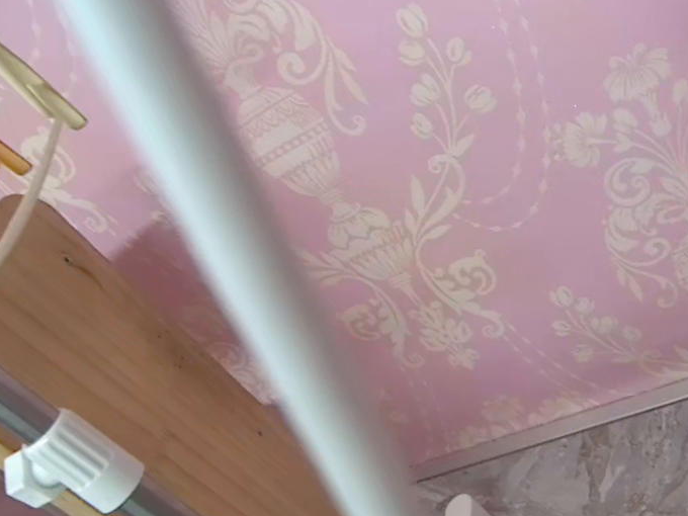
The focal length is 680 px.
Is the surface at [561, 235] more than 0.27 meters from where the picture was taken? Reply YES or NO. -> YES
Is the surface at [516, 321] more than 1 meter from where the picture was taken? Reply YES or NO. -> NO
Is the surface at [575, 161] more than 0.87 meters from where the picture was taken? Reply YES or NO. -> NO
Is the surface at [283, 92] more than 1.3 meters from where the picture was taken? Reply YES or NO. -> NO
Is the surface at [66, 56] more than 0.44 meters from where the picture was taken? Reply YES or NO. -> YES
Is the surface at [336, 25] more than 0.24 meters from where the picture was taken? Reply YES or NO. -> YES
